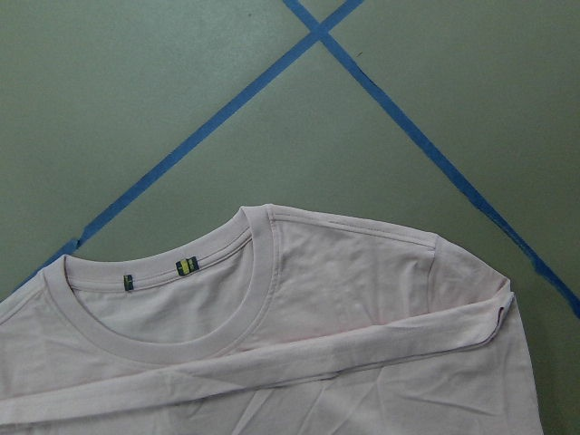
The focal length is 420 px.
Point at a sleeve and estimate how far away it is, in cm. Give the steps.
Location: (462, 280)
Edge pixels: (429, 272), (501, 288)
Apparent span = √((501 − 429)² + (288 − 272)²) = 74 px
Real span ≈ 5.5 cm
Depth = focal length × real span ÷ apparent span = 420 × 5.5 ÷ 74 = 31.2 cm
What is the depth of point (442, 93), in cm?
33.7
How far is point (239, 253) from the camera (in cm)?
33.4
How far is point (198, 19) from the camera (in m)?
0.36
